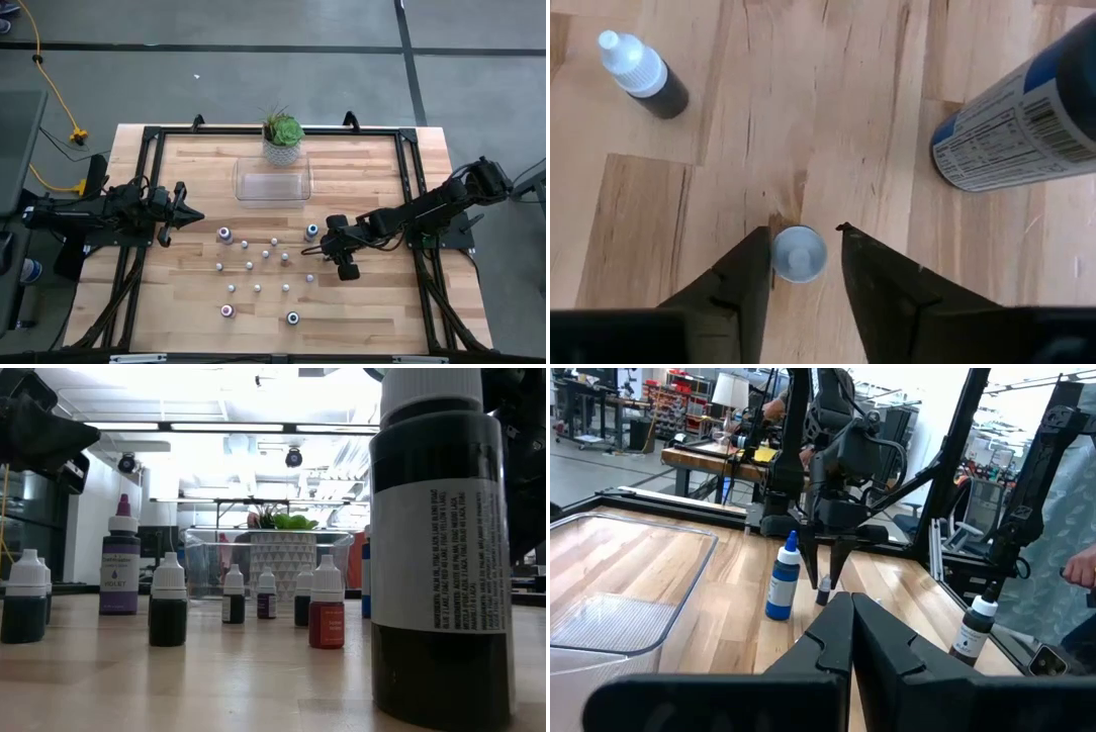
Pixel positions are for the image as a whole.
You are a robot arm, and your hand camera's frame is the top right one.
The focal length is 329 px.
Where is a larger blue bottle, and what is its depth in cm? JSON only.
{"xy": [1015, 121], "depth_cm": 8.4}
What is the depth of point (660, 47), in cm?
14.8
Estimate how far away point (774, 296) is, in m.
0.132
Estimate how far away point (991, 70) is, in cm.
14.0
